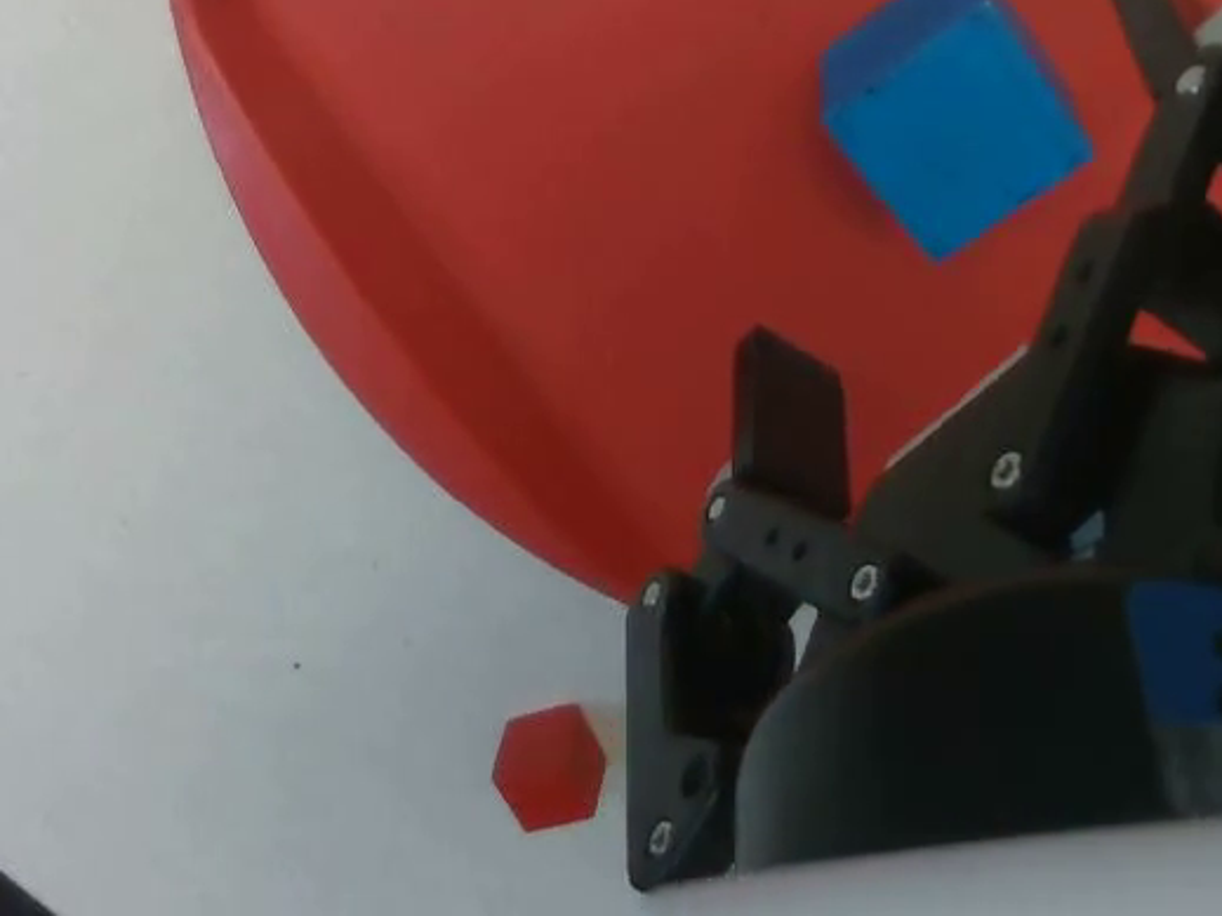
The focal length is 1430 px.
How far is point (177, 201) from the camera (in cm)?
42.7
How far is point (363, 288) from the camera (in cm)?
40.9
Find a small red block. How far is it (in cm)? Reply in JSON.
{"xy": [545, 766], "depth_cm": 50.9}
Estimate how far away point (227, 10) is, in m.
0.38
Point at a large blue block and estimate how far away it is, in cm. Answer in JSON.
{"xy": [952, 102], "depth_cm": 34.9}
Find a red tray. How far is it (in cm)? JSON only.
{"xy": [545, 142], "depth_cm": 40.8}
